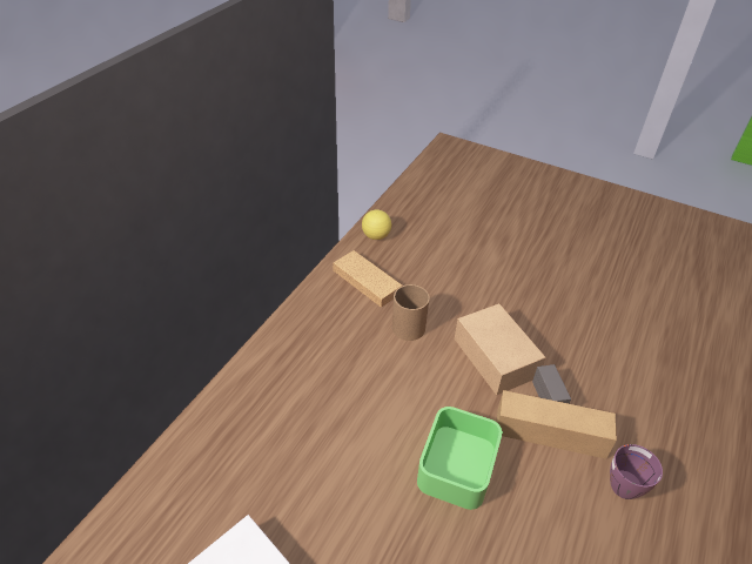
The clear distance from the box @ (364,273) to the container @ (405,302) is 3.6 centimetres.
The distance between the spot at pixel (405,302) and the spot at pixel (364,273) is 10.8 centimetres.
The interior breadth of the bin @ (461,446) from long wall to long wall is 8.2 centimetres.
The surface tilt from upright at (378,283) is 90 deg.
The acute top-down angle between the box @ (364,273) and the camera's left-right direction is 46 deg.
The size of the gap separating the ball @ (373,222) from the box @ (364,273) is 4.9 centimetres.
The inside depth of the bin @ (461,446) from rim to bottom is 4.4 centimetres.
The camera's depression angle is 44 deg.
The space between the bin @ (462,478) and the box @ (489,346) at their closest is 7.8 centimetres.
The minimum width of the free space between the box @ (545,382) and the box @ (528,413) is 0.6 centimetres.
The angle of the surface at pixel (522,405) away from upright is 90 deg.
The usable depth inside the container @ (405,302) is 7.1 centimetres.
